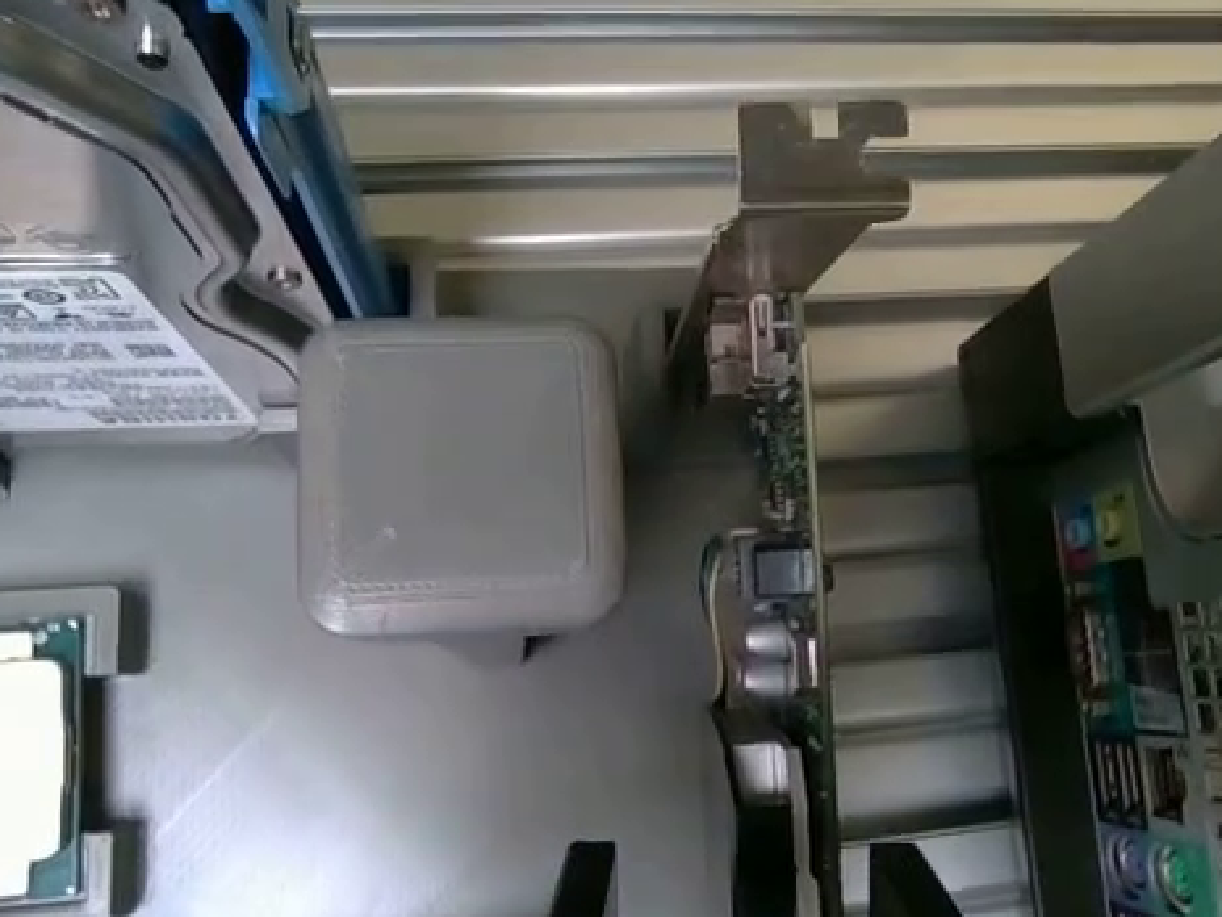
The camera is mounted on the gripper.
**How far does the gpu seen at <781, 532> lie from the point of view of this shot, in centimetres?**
It's 16.2 cm away.

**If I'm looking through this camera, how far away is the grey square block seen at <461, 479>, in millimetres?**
About 89 mm.

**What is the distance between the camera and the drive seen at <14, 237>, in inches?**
The drive seen at <14, 237> sits about 4.7 in away.

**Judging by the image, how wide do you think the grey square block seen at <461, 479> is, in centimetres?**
2.8 cm

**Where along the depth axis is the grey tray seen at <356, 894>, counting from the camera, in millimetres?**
That's 211 mm.

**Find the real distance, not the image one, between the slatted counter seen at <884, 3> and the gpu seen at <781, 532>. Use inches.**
Around 7.2 in.

